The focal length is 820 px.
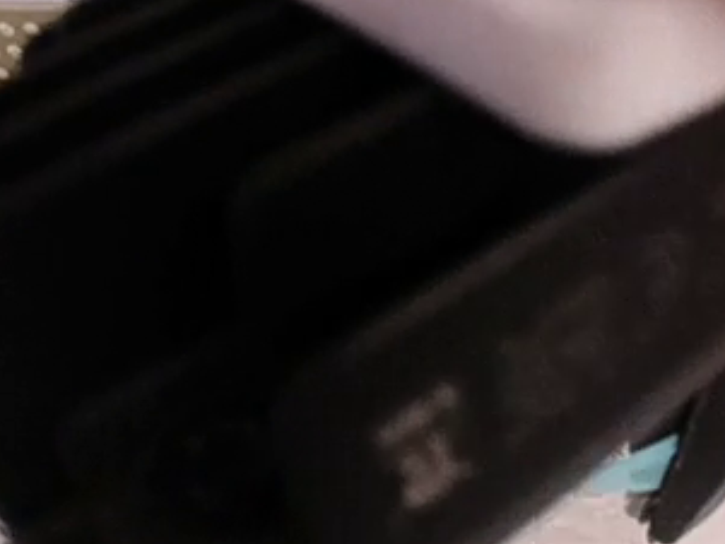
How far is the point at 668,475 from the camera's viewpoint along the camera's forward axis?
0.392 feet

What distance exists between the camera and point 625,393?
0.114 ft

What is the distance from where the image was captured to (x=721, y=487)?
114 mm

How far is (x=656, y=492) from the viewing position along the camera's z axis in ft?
0.407
